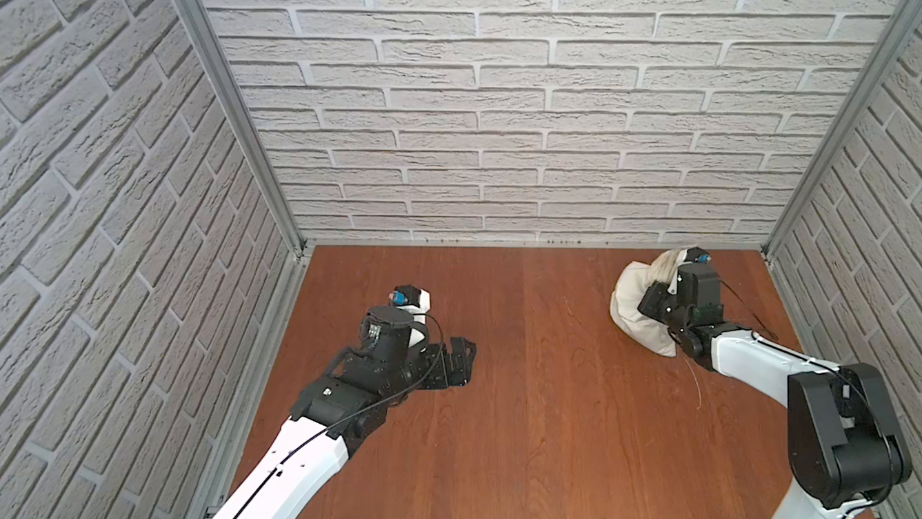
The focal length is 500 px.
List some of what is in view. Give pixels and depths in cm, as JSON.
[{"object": "aluminium base rail", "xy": [245, 388], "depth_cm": 103.7}]
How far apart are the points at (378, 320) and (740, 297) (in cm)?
88.5
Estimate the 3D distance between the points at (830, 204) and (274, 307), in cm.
125.2
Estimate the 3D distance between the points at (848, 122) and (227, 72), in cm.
118.3
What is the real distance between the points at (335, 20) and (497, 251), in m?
0.583
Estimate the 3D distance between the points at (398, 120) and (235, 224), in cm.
38.6
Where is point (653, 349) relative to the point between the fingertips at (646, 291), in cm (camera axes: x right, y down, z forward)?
2.3, 11.8, 3.2
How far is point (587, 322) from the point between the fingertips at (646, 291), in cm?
15.8
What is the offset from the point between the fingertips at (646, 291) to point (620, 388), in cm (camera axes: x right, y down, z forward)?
-5.1, 19.2, 0.2
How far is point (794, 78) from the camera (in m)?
0.945
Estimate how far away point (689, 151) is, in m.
1.066
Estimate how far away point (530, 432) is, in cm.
92.9
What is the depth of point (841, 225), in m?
1.017
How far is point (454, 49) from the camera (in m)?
0.899
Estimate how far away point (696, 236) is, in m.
1.234
